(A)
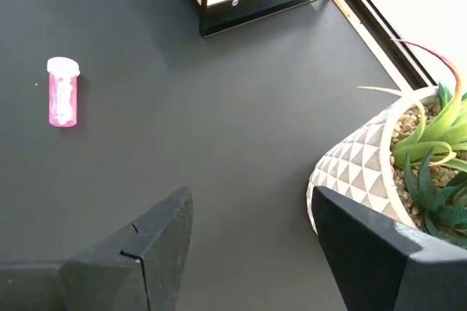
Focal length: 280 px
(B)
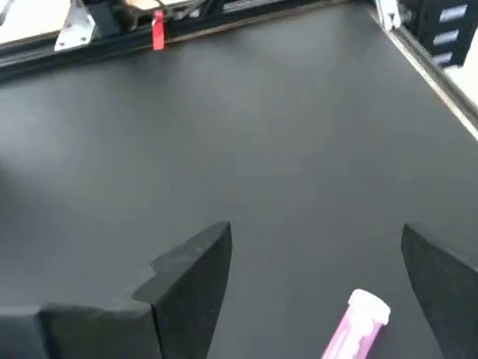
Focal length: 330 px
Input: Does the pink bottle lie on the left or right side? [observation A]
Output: left
